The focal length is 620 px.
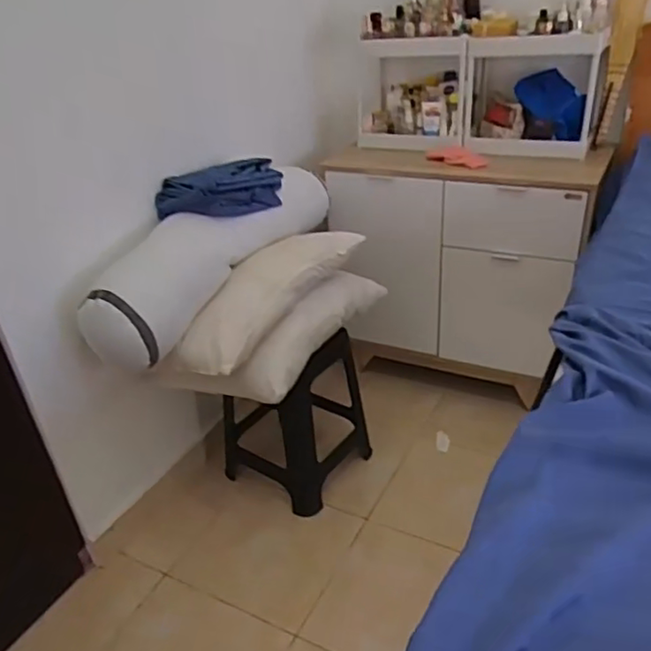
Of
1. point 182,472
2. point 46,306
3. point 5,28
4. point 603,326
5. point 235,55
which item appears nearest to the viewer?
point 603,326

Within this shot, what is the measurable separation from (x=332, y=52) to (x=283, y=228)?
520mm

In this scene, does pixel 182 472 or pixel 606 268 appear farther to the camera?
pixel 182 472

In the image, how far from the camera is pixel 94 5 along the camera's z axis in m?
1.218

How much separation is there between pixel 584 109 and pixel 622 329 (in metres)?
0.915

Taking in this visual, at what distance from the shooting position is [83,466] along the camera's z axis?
1.447 meters

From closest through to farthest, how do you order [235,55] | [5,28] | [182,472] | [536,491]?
1. [536,491]
2. [5,28]
3. [235,55]
4. [182,472]

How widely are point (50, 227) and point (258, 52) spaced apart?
694mm

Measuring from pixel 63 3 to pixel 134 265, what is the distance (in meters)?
0.500

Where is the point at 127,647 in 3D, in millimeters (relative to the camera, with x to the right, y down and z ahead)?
(-443, 719, 1342)

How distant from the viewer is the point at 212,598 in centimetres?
142.6

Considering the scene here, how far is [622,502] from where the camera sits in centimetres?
62.2

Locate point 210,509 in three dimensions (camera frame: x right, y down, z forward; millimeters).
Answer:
(-309, 493, 1639)

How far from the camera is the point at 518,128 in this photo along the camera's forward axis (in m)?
1.692

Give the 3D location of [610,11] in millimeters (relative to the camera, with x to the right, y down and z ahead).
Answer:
(689, -758, 1585)

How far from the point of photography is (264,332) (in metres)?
1.340

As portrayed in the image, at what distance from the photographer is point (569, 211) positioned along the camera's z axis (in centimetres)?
154.0

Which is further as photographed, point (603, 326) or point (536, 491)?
point (603, 326)

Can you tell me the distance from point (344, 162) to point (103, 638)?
4.471 feet

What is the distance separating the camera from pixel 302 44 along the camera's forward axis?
166.1 centimetres

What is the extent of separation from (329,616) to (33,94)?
4.027 ft

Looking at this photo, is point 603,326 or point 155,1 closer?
point 603,326

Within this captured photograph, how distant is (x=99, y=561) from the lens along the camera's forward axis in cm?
145.6
